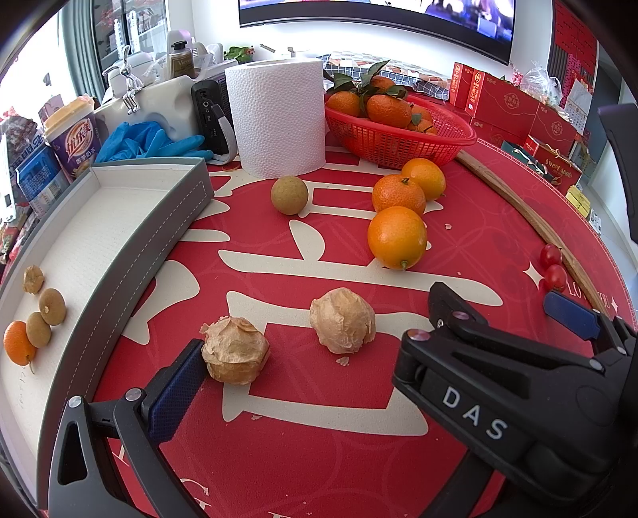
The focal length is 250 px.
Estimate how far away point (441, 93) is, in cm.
102.4
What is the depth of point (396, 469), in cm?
7.8
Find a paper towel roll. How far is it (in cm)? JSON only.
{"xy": [275, 98], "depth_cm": 14.0}
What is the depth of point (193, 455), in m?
0.08
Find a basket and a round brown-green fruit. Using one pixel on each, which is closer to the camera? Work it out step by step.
Basket: at (388, 146), depth ≈ 17.6 cm
Round brown-green fruit: at (289, 193), depth ≈ 15.2 cm
Depths: 15.2 < 17.6
Closer: round brown-green fruit
